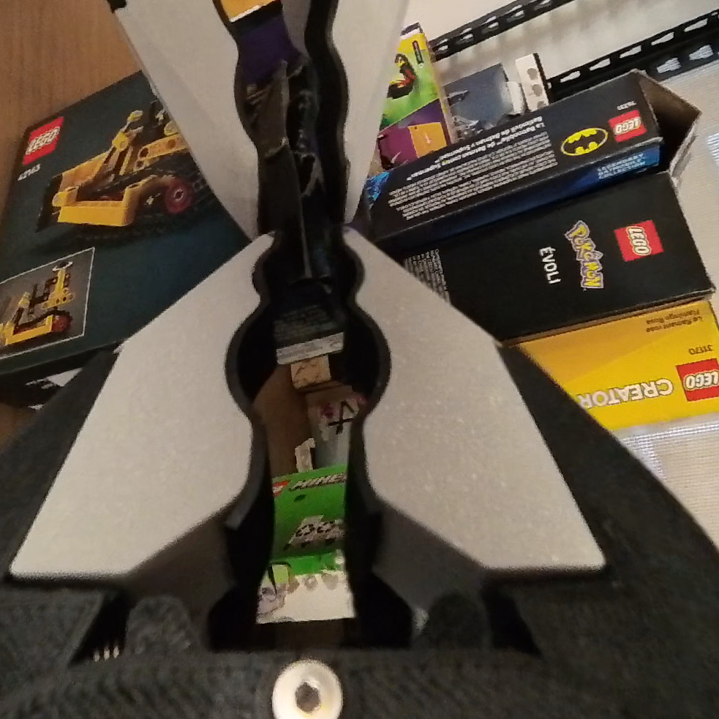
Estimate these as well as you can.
Tell me which of the surface at (115, 26) and the bulldozer box located at (71, 232) is more distant from the lens.
Answer:
The surface at (115, 26)
depth from camera for the surface at (292, 119)
Answer:
16.5 cm
What's the camera's distance to the yellow box located at (633, 369)?
Answer:
35.3 cm
Need the camera-distance difference: the surface at (534, 344) minus the surface at (586, 584).
Answer:
30.8 cm
Taking depth into account, what's the distance between the surface at (115, 26) and the yellow box located at (633, 369)?
Answer:
36.2 cm
